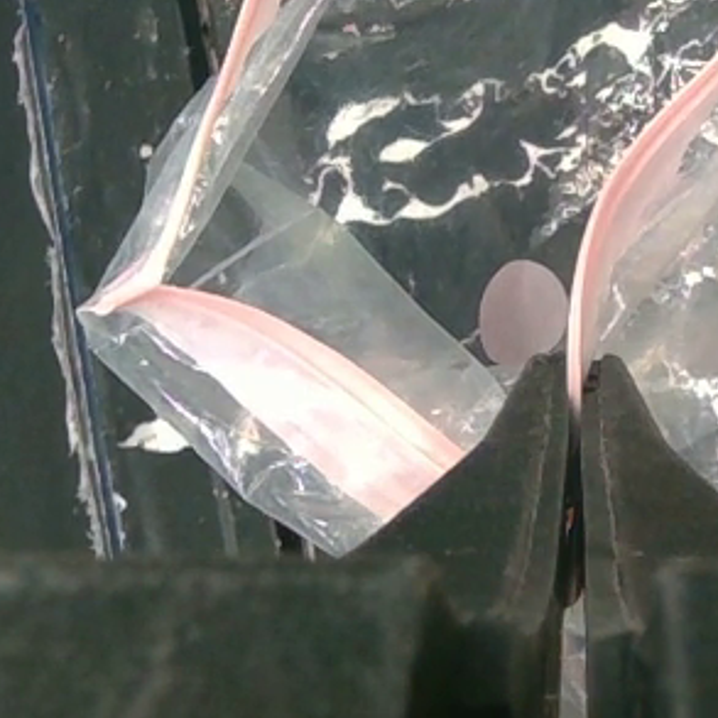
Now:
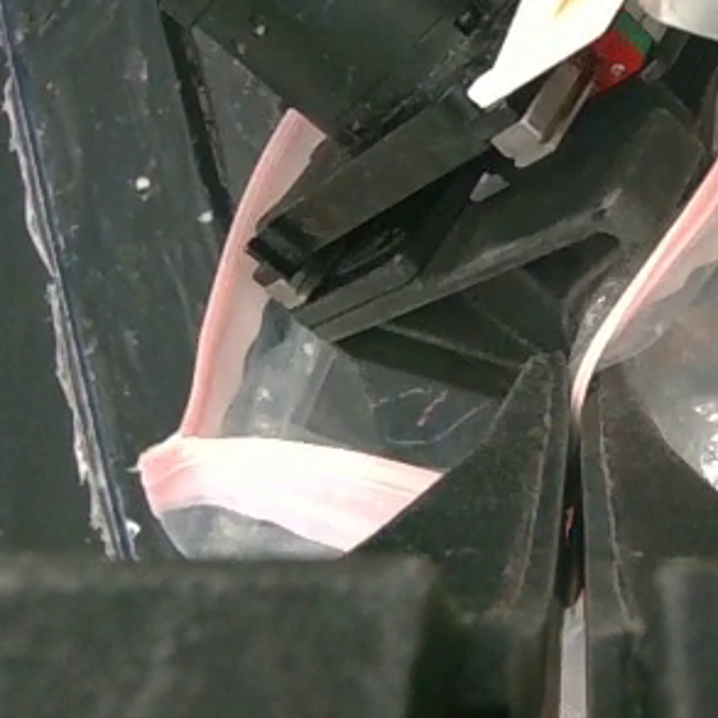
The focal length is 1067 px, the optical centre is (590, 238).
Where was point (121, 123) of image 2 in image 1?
[128, 85]
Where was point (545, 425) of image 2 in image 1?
on the gripper
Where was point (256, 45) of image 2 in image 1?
moved
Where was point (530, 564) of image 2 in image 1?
on the gripper
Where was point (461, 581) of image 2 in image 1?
on the gripper
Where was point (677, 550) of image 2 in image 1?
on the gripper
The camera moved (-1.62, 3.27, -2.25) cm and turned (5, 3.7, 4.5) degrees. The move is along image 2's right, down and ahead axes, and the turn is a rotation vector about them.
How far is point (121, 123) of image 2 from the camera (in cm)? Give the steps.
Same point in image 1: (128, 85)
Lens distortion: small
With the camera's turn undone = (128, 85) rotated by (-5, -3.7, -4.5) degrees = (40, 216)
Disparity in y = 216 - 123 = 93 px
Pixels from centre = 216 - 238 = -22 px
Depth = (focal length * move down - pixels from centre * move ahead) / disparity = (1067 * 3.27 - (-22) * (-2.25)) / 93 = (3489.09 - 49.5) / 93 = 3439.59 / 93 = 37.0 cm
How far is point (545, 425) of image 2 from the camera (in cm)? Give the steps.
Same point in image 1: it moves with the camera, so can't triangulate
Depth by eye ≈ 11.3 cm
